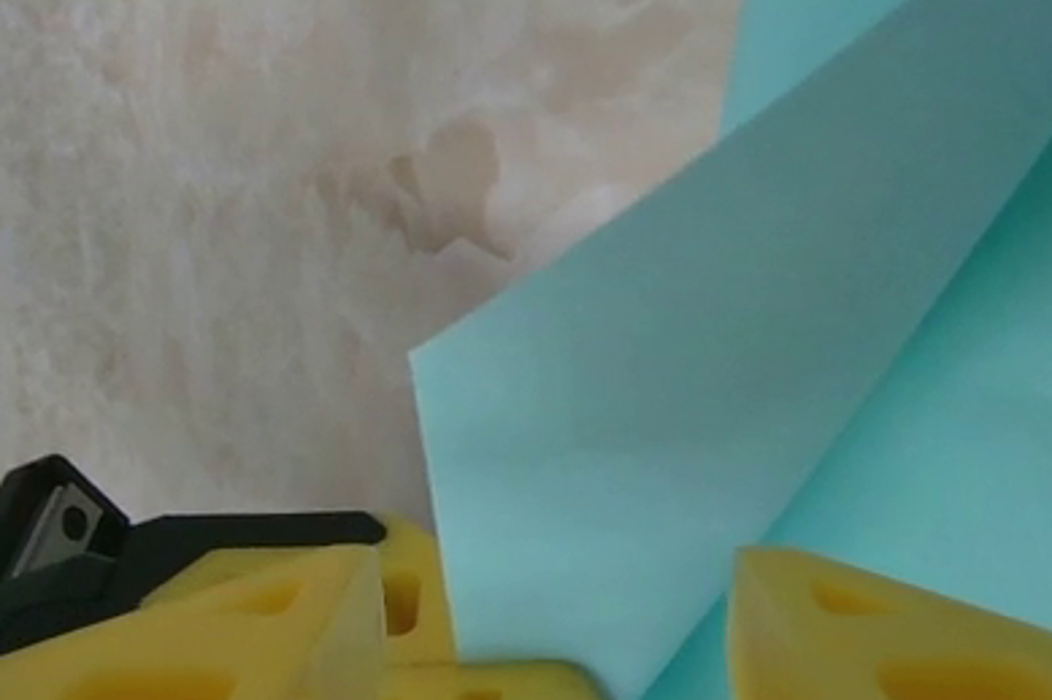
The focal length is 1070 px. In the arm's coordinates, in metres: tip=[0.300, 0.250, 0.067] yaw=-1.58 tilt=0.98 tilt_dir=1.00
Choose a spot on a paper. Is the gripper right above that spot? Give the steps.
Paper: at (634, 412)
Going straight down, the gripper lands at: (935, 483)
Gap right in the image ≈ -0.016 m
Gap up in the image ≈ 0.011 m
Image right, in the arm's axes = (cos(yaw), sin(yaw)) = (cos(-1.58), sin(-1.58)) = (-0.009, -1.000)
Image up, in the arm's axes = (-sin(yaw), cos(yaw)) = (1.000, -0.009)
Move = gap right * image right + gap up * image up = -0.016 * (-0.009, -1.000) + 0.011 * (1.000, -0.009) = (0.011, 0.016) m
New position = tip + move = (0.300, 0.250) + (0.011, 0.016) = (0.311, 0.266) m
Distance to move = sqrt(0.011^2 + 0.016^2) = 0.019 m
Lined up (within 0.02 m)? 0.019 < 0.02, so yes
